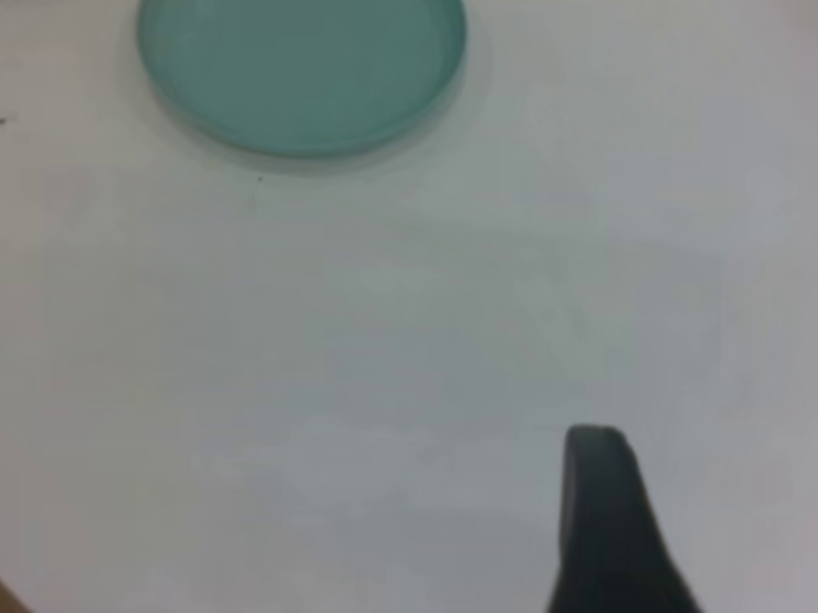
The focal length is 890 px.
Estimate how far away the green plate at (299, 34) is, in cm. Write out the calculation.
Physical size ≈ 20.7 cm
Opposite edges: (137, 34), (466, 34)
Size in the image = 466 - 137 = 329 px
Distance from the camera = focal length × physical size / size in the image = 890 × 20.7 / 329 = 56.0 cm
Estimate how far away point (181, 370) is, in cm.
46.1
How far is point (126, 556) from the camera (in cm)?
41.2
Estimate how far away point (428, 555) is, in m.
0.42
